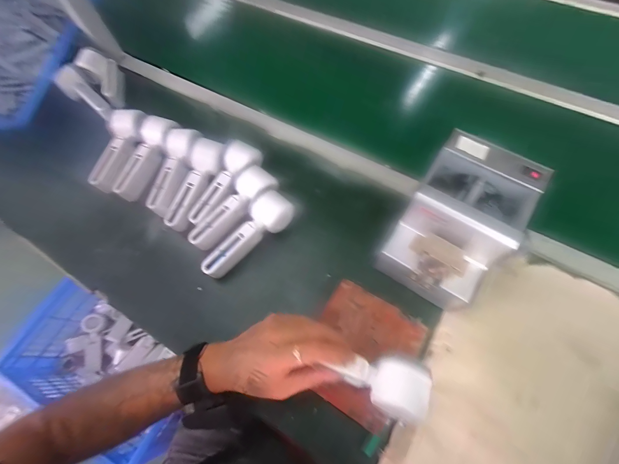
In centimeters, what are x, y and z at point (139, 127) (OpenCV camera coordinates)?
(-30.2, -18.6, 52.1)

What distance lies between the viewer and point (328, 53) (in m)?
1.09

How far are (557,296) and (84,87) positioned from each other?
33.94 inches

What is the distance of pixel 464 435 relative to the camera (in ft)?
1.20

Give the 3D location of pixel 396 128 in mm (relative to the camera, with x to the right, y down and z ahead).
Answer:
(402, -479, 1365)

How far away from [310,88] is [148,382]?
1.09m

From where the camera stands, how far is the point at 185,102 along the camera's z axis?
2.025 ft

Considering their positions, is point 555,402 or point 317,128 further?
point 317,128

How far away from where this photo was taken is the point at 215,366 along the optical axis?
34.6 centimetres

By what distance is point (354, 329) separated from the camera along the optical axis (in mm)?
386

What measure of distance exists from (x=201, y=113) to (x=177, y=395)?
0.48 metres

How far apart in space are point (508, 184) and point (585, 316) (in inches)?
9.16

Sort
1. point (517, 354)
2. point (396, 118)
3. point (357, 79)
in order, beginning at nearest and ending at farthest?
point (517, 354) < point (357, 79) < point (396, 118)

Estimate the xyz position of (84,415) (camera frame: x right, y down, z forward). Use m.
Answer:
(-0.251, 0.205, 0.328)

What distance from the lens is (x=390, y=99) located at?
1324 mm

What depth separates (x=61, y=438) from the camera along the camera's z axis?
325mm

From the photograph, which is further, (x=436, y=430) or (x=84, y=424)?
(x=436, y=430)

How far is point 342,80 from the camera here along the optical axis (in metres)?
1.17

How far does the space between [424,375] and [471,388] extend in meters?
0.14

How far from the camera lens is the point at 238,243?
0.44 meters

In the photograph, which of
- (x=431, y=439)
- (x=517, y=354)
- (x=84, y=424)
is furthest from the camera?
(x=517, y=354)

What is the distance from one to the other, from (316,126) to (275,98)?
219 millimetres

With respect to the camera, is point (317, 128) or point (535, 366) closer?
point (535, 366)
